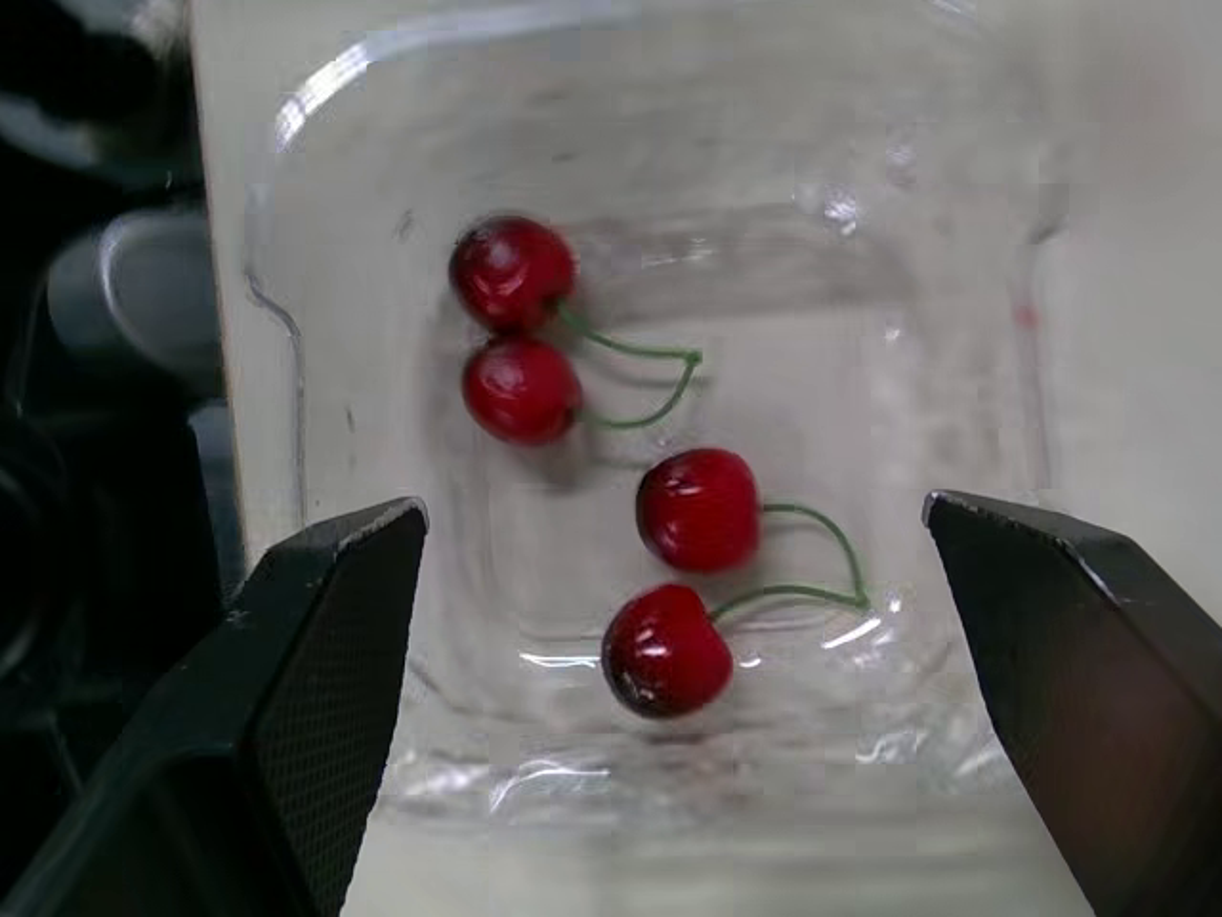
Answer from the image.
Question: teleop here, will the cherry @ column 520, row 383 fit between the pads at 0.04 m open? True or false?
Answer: True

